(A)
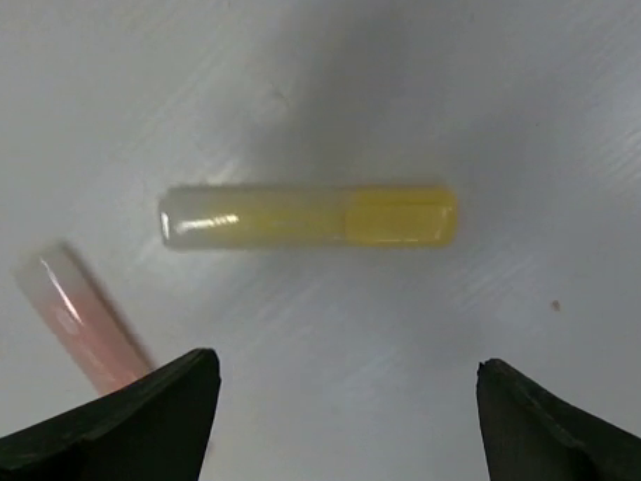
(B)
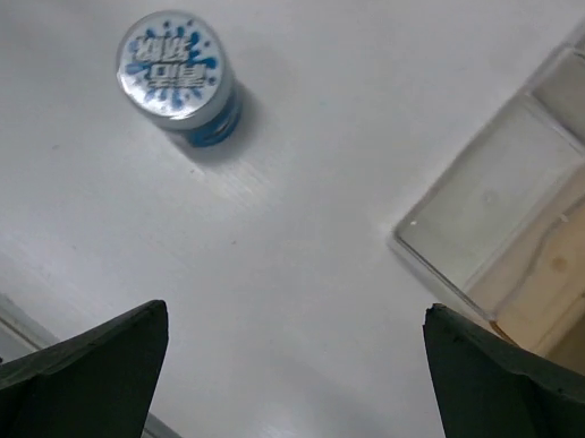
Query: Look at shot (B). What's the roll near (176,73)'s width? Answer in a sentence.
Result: Edge to edge, the roll near (176,73) spans 5.8 cm.
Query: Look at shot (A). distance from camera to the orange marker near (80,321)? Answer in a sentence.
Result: The orange marker near (80,321) sits 23.4 cm from the camera.
